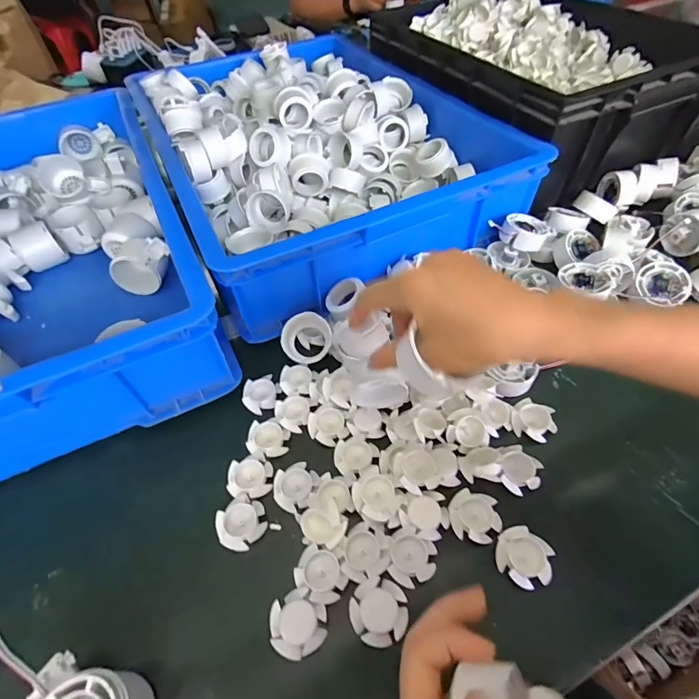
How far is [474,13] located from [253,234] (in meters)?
0.533

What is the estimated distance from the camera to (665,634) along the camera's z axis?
2.377ft

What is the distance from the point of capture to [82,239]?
548 mm

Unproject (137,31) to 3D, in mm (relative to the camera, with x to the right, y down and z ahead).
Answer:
(-529, -792, 988)

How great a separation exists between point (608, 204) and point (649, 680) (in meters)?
0.766

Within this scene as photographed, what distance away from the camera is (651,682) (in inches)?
26.02

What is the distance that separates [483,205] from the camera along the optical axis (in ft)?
1.548

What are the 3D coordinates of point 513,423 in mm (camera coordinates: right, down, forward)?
(156, 71, 378)

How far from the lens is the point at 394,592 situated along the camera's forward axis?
0.293 m

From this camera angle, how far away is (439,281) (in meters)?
0.232

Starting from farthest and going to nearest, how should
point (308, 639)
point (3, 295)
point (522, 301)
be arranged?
point (3, 295)
point (308, 639)
point (522, 301)

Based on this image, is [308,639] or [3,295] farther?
[3,295]

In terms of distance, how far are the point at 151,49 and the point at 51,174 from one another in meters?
0.666

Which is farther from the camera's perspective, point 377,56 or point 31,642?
point 377,56

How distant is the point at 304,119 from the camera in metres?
0.588

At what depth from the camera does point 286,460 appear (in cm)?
37.3

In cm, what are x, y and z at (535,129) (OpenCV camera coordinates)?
(22.4, -26.5, 47.6)

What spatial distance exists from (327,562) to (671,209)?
1.986ft

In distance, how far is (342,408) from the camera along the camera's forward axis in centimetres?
39.4

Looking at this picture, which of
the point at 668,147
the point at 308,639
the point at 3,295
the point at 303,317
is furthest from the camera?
the point at 668,147

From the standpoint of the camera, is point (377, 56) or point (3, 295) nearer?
point (3, 295)

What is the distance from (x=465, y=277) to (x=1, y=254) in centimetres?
58.7

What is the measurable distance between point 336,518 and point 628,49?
0.788 metres
